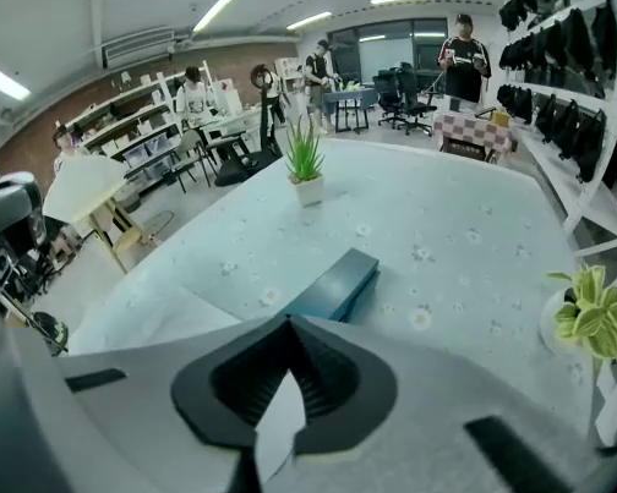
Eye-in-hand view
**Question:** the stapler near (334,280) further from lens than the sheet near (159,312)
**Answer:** nope

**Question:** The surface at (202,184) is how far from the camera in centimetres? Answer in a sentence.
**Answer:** In camera coordinates, the surface at (202,184) has a depth of 240.2 cm.

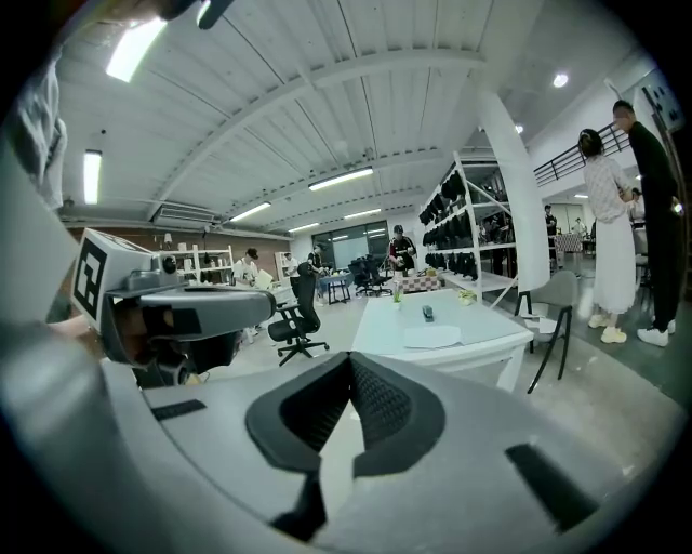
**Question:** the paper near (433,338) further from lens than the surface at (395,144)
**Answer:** nope

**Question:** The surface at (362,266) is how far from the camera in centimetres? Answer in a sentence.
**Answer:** In camera coordinates, the surface at (362,266) has a depth of 483.2 cm.

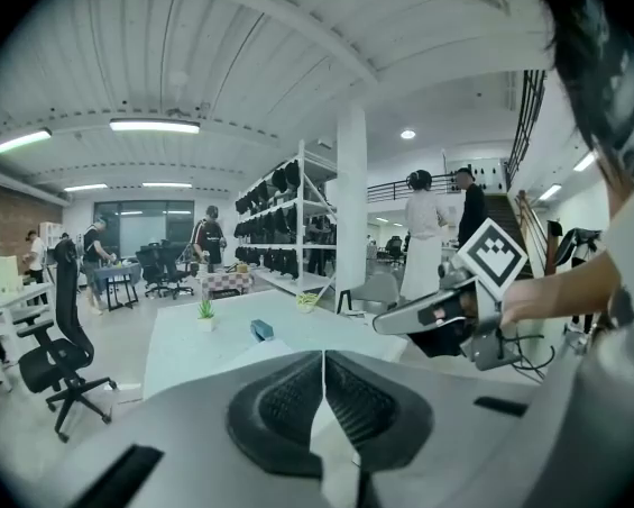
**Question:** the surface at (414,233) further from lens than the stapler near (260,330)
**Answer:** yep

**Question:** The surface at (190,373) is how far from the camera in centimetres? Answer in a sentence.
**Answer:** In camera coordinates, the surface at (190,373) has a depth of 28.3 cm.

